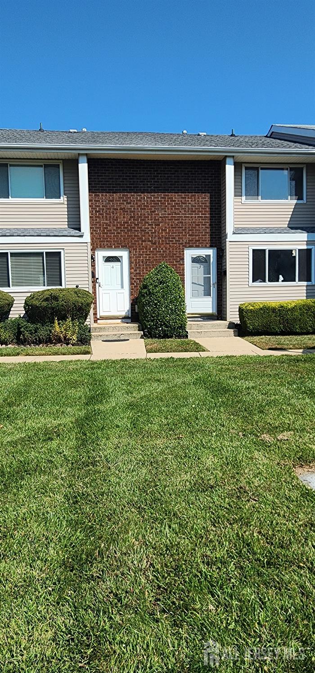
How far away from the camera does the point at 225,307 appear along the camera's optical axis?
1415 centimetres

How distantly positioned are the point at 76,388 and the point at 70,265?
7890mm

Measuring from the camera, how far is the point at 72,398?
17.5 ft

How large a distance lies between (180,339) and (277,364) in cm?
432

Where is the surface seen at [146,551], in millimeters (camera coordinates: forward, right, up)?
(2322, -60, -1129)

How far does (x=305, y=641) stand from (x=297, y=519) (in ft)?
2.85

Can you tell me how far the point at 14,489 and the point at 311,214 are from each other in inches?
563

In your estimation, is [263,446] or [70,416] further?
[70,416]

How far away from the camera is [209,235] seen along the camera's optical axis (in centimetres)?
1448

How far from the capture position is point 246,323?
1233 centimetres

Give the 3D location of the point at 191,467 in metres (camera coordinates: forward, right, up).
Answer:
(3.29, 0.25, -0.98)

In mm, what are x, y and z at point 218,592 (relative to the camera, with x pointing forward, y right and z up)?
(2002, 274, -1162)

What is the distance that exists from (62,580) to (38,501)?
815mm

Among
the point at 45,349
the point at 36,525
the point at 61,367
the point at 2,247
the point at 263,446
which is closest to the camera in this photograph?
the point at 36,525

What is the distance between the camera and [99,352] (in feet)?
31.8

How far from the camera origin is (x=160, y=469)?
10.8ft

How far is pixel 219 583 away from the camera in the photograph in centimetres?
206

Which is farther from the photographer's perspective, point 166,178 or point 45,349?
point 166,178

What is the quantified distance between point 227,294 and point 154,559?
39.8 ft

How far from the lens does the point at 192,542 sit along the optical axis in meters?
2.36

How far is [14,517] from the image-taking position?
267 centimetres

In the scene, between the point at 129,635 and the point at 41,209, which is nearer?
the point at 129,635

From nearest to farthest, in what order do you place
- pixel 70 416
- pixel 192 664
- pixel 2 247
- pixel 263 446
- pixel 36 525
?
pixel 192 664
pixel 36 525
pixel 263 446
pixel 70 416
pixel 2 247
